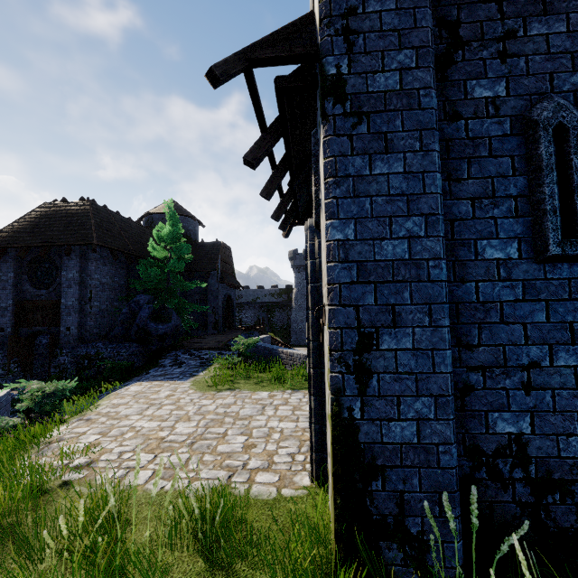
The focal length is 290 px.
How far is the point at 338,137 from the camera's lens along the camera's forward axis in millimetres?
2533

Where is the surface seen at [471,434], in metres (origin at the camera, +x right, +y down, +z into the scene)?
(1.58, 1.26, 2.49)

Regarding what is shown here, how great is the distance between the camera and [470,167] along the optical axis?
2633 mm

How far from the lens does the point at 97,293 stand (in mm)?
16062

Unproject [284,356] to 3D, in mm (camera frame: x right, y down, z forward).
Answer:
(-160, 2656, 11406)

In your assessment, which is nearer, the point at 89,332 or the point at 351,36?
the point at 351,36

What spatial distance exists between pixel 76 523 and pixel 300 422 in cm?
373

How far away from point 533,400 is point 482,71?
9.80 ft

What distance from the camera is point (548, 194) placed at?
98.1 inches

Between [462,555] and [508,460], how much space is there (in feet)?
2.75

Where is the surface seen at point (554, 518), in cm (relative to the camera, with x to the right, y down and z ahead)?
(221, 191, 240)

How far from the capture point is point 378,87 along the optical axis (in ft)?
8.30

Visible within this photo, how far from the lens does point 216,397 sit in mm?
7633

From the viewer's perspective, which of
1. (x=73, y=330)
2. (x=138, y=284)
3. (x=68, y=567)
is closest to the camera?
(x=68, y=567)

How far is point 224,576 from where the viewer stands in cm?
249

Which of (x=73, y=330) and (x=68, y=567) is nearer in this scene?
(x=68, y=567)

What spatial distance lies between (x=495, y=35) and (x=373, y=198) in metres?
1.99

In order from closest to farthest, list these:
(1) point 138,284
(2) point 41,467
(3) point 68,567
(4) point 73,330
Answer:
(3) point 68,567 < (2) point 41,467 < (4) point 73,330 < (1) point 138,284

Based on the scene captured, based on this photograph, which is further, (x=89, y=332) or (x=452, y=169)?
(x=89, y=332)

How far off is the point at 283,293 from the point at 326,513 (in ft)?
171

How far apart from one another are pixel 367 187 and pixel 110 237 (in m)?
18.6

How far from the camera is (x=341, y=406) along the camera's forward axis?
2.39 metres

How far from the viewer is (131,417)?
20.7ft
